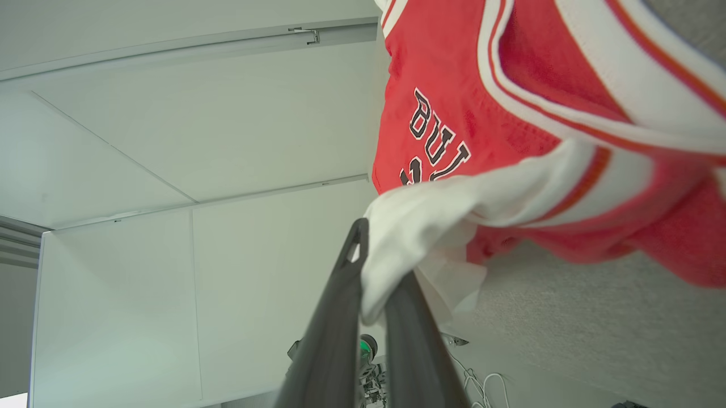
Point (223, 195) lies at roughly 45.9 inches from the camera.
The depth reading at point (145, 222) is 44.1 inches.
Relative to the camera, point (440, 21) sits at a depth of 6.5 inches.
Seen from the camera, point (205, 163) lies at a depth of 36.9 inches.
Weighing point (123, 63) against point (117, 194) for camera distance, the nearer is point (123, 63).
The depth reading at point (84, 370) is 37.5 inches.
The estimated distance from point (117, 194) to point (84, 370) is 25.8 inches.
